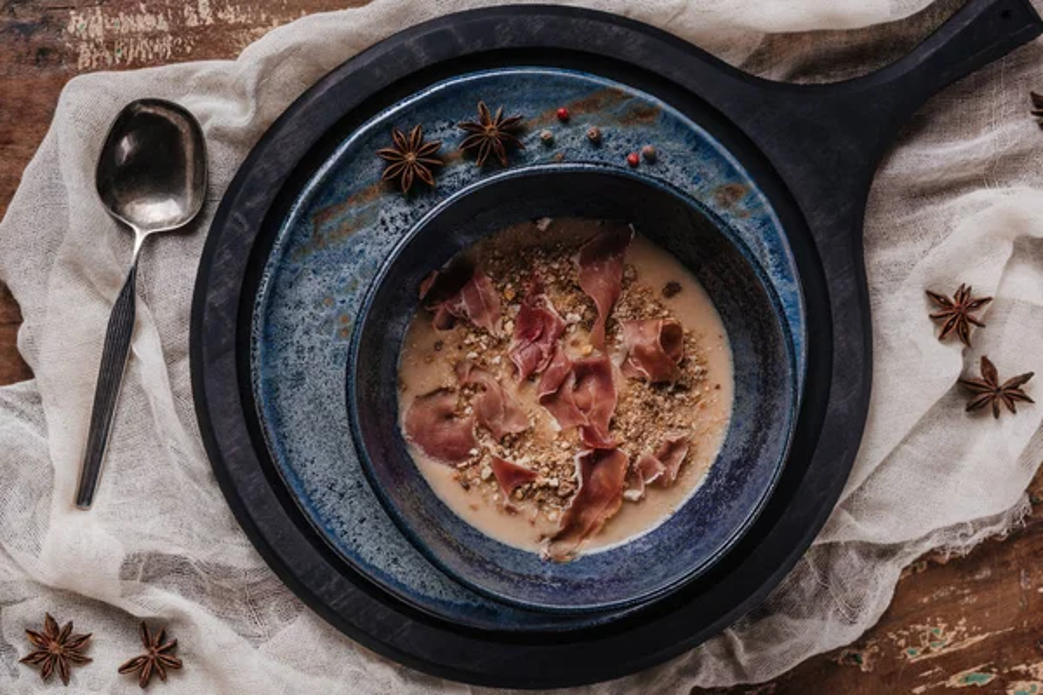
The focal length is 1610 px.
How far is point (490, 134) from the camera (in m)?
0.737
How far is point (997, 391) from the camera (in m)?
0.788
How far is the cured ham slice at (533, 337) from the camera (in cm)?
75.9
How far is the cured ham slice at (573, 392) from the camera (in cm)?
75.6
